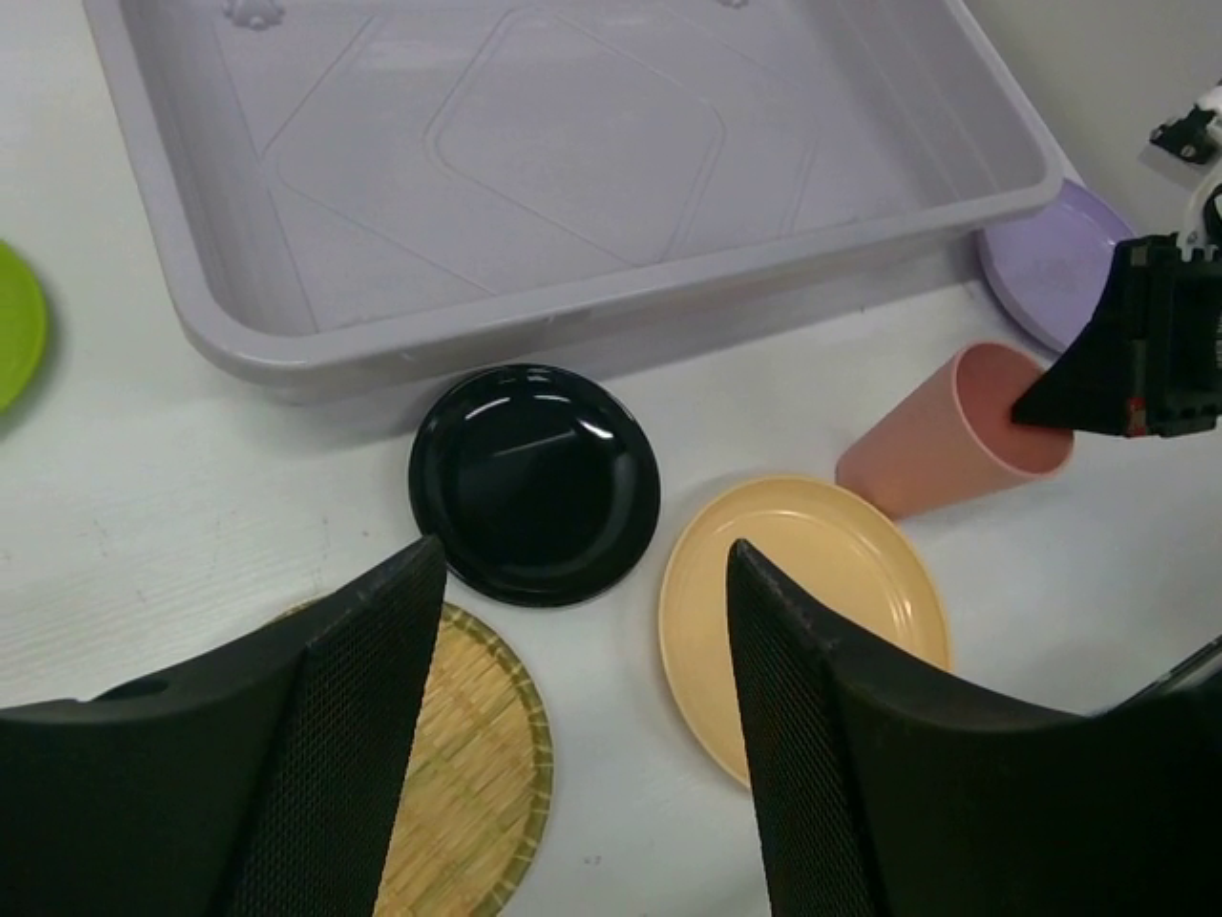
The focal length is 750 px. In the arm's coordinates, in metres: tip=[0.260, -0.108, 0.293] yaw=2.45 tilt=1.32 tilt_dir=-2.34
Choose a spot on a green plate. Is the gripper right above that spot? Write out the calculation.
Green plate: at (23, 310)
Going straight down, the gripper lands at: (443, 705)
Gap right in the image ~ -0.239 m
Gap up in the image ~ 0.187 m
Image right, in the arm's axes = (cos(yaw), sin(yaw)) = (cos(2.45), sin(2.45)) = (-0.770, 0.638)
Image up, in the arm's axes = (-sin(yaw), cos(yaw)) = (-0.638, -0.770)
Move = gap right * image right + gap up * image up = -0.239 * (-0.770, 0.638) + 0.187 * (-0.638, -0.770) = (0.065, -0.296) m
New position = tip + move = (0.260, -0.108) + (0.065, -0.296) = (0.325, -0.404) m
Distance to move = sqrt(0.065**2 + (-0.296)**2) = 0.303 m
Lined up (within 0.02 m)? 0.303 >= 0.02, so no
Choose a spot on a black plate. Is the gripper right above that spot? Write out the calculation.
Black plate: at (531, 476)
Going straight down, the gripper lands at: (443, 705)
Gap right in the image ~ 0.039 m
Gap up in the image ~ 0.131 m
Image right, in the arm's axes = (cos(yaw), sin(yaw)) = (cos(2.45), sin(2.45)) = (-0.770, 0.638)
Image up, in the arm's axes = (-sin(yaw), cos(yaw)) = (-0.638, -0.770)
Move = gap right * image right + gap up * image up = 0.039 * (-0.770, 0.638) + 0.131 * (-0.638, -0.770) = (-0.114, -0.076) m
New position = tip + move = (0.260, -0.108) + (-0.114, -0.076) = (0.146, -0.184) m
Distance to move = sqrt((-0.114)**2 + (-0.076)**2) = 0.137 m
Lined up (within 0.02 m)? 0.137 >= 0.02, so no
